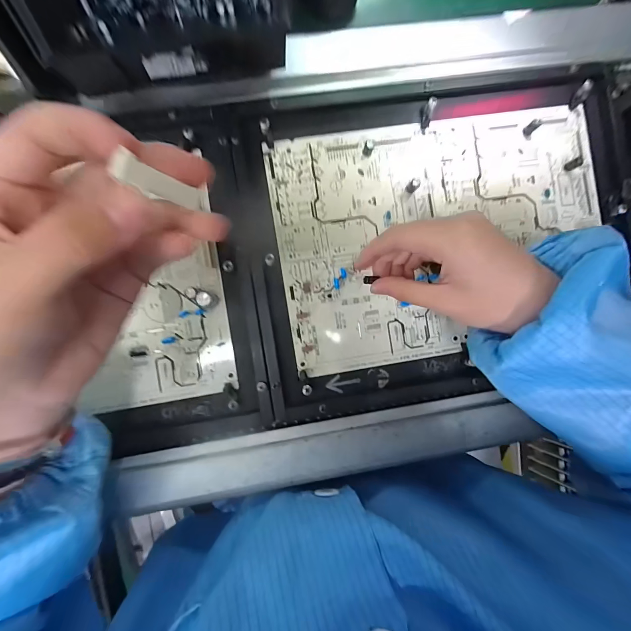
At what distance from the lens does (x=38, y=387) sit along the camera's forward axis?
0.392ft

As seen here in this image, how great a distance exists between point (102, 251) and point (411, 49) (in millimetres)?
304

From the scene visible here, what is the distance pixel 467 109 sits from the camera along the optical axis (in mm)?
268

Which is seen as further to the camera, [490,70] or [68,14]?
[490,70]

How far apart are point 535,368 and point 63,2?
385 mm

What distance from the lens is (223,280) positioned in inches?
10.00

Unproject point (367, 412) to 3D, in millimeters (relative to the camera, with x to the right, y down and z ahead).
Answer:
(44, 83, 266)

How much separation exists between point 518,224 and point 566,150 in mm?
80

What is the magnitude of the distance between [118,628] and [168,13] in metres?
0.407

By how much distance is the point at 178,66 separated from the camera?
202 mm

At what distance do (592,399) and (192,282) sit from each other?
0.918 feet

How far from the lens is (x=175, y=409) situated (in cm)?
25.3

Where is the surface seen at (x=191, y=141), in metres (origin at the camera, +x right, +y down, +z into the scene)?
(-0.099, -0.139, 0.248)

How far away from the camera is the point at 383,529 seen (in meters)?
0.209

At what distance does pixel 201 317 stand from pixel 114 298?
114 millimetres

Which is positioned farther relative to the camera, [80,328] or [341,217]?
[341,217]

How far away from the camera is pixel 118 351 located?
0.246 m

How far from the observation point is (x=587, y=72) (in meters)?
0.266

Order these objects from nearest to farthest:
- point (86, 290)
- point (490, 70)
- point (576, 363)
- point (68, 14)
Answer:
point (86, 290)
point (576, 363)
point (68, 14)
point (490, 70)

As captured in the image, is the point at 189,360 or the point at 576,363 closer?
the point at 576,363

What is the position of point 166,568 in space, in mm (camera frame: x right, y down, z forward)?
(-113, 192, 236)

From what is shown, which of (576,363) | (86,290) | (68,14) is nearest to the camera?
(86,290)

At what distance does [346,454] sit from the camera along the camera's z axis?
251 mm
